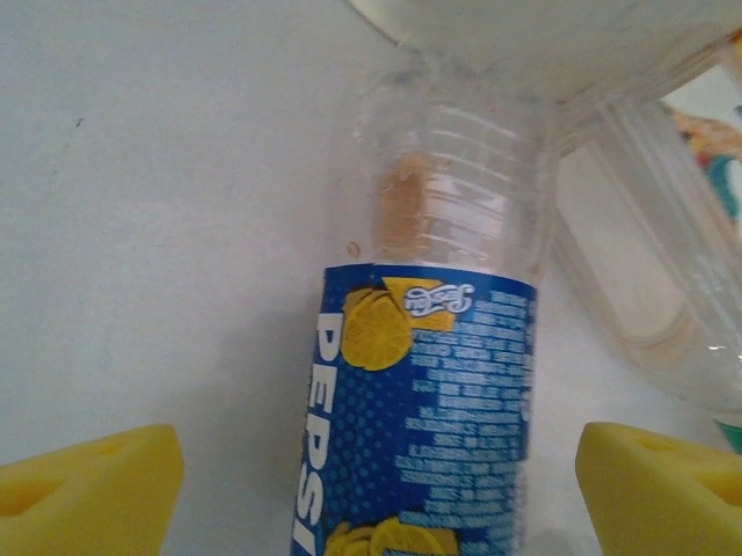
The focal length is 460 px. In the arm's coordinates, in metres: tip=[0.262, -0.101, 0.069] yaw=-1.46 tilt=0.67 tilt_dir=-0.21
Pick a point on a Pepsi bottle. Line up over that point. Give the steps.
Pepsi bottle: at (417, 405)
Spot straight below the gripper: (379, 446)
Error right in the image ≈ 0.008 m
Error up in the image ≈ 0.008 m
Image right, in the arm's axes = (cos(yaw), sin(yaw)) = (cos(-1.46), sin(-1.46)) = (0.111, -0.994)
Image up, in the arm's axes = (-sin(yaw), cos(yaw)) = (0.994, 0.111)
Move = error right × image right + error up × image up = 0.008 × (0.111, -0.994) + 0.008 × (0.994, 0.111) = (0.009, -0.007) m
Goal = tip + move = (0.262, -0.101) + (0.009, -0.007) = (0.271, -0.108) m
Distance to move = √(0.009² + (-0.007)²) = 0.011 m
Lined up to begin with (within 0.02 m)? 0.011 < 0.02, so yes
